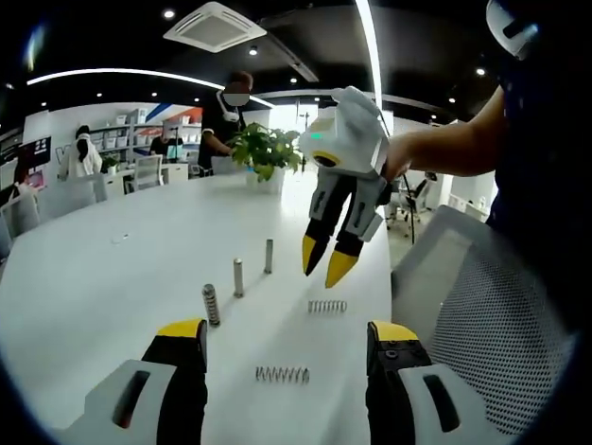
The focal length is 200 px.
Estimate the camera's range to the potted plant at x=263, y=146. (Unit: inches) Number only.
31.0
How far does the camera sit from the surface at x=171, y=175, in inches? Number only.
105.2
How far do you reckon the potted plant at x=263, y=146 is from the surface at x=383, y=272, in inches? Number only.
26.5
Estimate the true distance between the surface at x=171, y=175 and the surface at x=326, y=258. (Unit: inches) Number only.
124.3
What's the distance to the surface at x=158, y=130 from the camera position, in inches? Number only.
142.3
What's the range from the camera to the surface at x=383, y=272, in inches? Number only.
13.9
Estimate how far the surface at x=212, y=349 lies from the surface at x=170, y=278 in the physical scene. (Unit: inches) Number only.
6.3
